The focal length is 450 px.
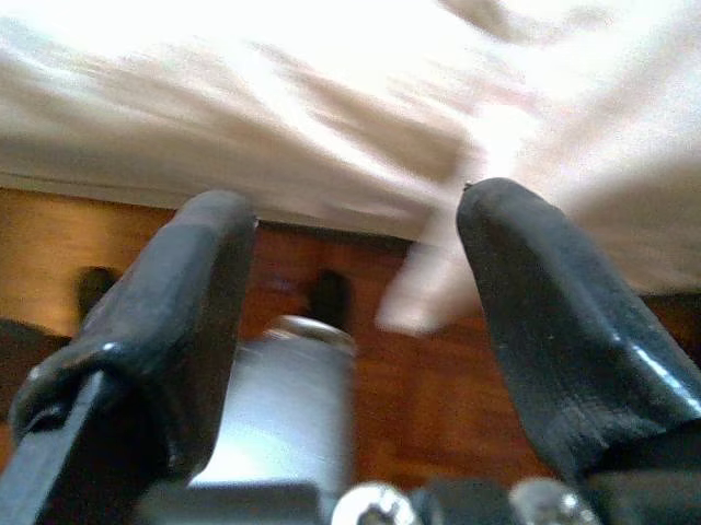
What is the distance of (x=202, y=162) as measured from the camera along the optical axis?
0.303m

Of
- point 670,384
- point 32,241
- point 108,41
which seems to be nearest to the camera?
point 670,384

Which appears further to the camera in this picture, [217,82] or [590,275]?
[217,82]

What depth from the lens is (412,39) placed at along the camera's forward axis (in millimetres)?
253

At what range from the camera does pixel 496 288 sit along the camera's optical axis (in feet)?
0.273

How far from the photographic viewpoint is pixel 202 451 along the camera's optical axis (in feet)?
0.222

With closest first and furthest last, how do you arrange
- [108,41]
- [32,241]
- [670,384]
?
1. [670,384]
2. [108,41]
3. [32,241]

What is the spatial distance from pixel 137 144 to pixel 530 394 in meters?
0.278

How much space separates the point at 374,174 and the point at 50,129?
0.203m

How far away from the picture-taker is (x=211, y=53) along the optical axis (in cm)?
25.0

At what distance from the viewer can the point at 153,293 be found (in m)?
0.059

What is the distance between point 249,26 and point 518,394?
0.814 ft

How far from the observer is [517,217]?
0.247 feet

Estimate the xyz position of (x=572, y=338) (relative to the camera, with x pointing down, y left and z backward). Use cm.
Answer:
(1.2, -3.2, -6.1)

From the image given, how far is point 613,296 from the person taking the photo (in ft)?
0.196

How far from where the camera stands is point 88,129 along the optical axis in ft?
0.887

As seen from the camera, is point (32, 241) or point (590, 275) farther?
point (32, 241)

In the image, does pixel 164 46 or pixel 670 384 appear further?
pixel 164 46

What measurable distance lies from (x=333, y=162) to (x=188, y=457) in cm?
24.0

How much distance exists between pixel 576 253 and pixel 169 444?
2.56 inches

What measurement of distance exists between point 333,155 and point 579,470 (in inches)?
9.50

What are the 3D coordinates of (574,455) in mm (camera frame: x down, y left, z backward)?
(29, -33, -63)

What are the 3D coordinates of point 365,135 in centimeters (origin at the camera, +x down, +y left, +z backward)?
(-7.2, -1.2, -26.7)
